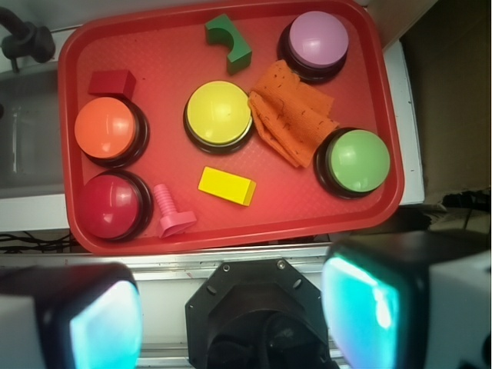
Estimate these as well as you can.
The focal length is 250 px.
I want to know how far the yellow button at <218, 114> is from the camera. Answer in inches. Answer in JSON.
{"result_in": 10.7}

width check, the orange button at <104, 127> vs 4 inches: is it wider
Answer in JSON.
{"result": false}

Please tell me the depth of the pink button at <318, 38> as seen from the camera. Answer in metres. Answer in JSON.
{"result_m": 0.280}

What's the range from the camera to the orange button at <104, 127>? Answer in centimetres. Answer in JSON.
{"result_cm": 27.3}

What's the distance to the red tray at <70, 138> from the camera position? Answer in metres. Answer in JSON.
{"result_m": 0.295}

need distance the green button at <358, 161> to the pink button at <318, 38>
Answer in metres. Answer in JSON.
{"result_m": 0.147}

